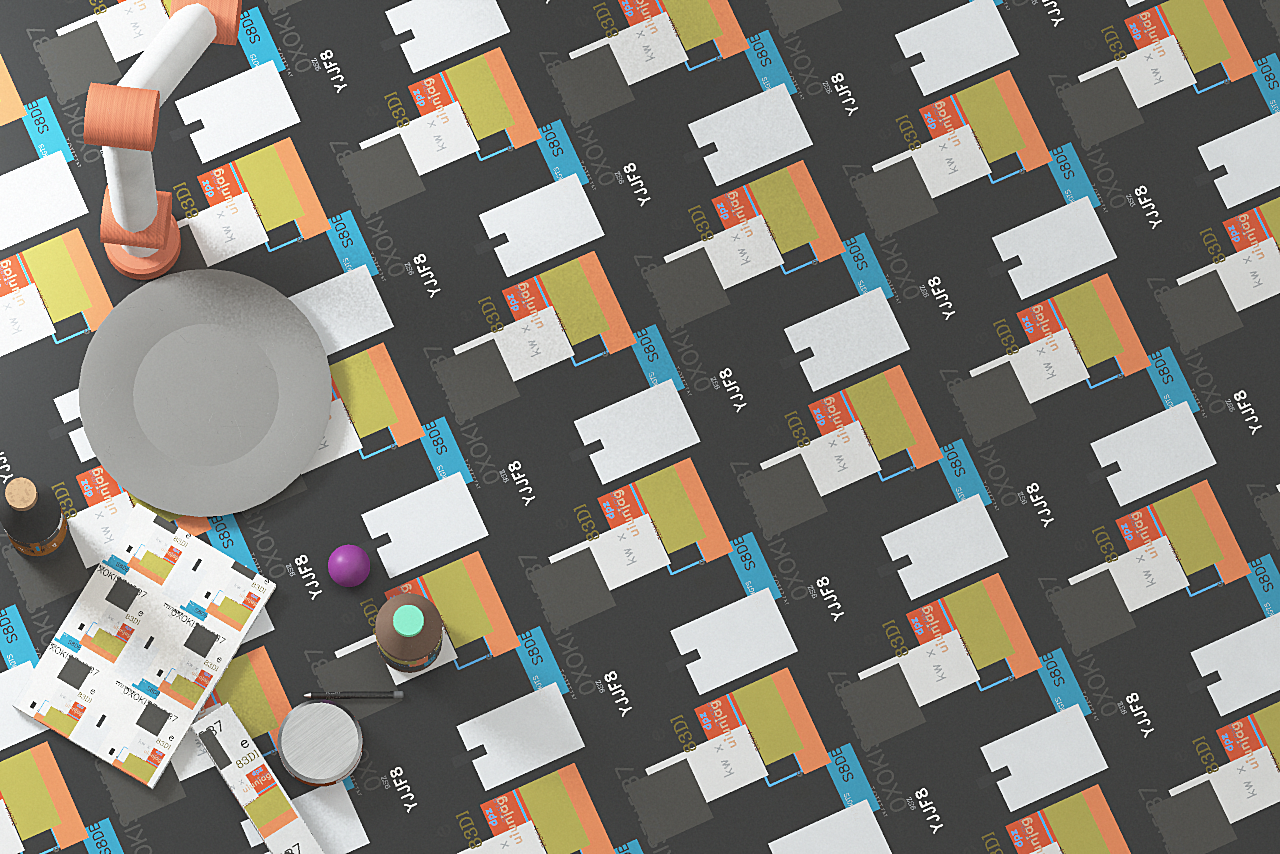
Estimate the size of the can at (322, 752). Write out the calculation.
Physical span ≈ 8.5 cm
Opposite edges: (310, 701), (330, 784)
Apparent span = √((330 - 310)² + (784 - 701)²) = 85 px
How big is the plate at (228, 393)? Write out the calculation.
Physical span ≈ 25.6 cm
Opposite edges: (79, 393), (331, 393)
Apparent span = 331 - 79 = 252 px
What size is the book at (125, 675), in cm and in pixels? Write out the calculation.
Physical span ≈ 23.9 cm
Opposite edges: (82, 747), (206, 544)
Apparent span = √((206 - 82)² + (747 - 544)²) = 238 px
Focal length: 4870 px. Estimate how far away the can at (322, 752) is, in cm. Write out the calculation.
Depth = focal length · physical span / apparent span = 4870 · 8.5 / 85 = 487.0 cm
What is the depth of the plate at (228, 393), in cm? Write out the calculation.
Depth = focal length · physical span / apparent span = 4870 · 25.6 / 252 = 494.7 cm
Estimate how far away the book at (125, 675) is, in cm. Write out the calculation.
Depth = focal length · physical span / apparent span = 4870 · 23.9 / 238 = 489.0 cm
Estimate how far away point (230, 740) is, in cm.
486.1
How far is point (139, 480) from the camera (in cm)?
493.4
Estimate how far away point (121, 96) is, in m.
4.589
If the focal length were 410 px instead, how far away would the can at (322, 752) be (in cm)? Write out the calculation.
Depth = focal length · physical span / apparent span = 410 · 8.5 / 85 = 41.0 cm
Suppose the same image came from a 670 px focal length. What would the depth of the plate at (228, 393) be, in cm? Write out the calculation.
Depth = focal length · physical span / apparent span = 670 · 25.6 / 252 = 68.1 cm
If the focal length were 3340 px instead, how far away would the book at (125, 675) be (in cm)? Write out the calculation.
Depth = focal length · physical span / apparent span = 3340 · 23.9 / 238 = 335.4 cm
